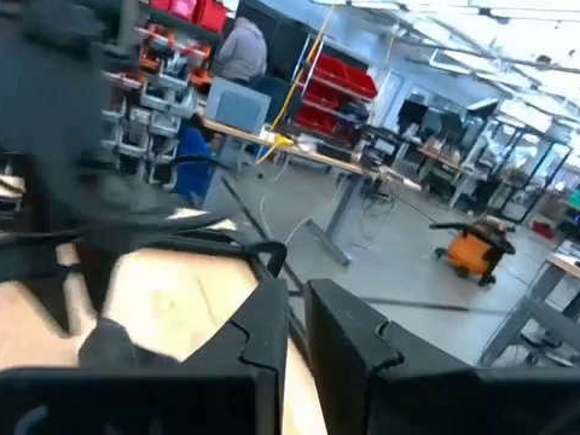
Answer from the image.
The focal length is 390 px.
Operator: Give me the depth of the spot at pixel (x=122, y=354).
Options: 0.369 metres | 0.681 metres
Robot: 0.369 metres
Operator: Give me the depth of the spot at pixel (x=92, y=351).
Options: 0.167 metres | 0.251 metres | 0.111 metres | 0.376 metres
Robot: 0.376 metres
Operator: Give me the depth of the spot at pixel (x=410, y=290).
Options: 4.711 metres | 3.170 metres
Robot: 3.170 metres
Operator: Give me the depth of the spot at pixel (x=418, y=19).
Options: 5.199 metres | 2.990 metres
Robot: 5.199 metres
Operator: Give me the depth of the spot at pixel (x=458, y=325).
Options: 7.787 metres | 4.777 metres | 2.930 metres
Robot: 2.930 metres
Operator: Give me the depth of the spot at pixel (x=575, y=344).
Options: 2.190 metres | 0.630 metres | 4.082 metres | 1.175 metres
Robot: 2.190 metres
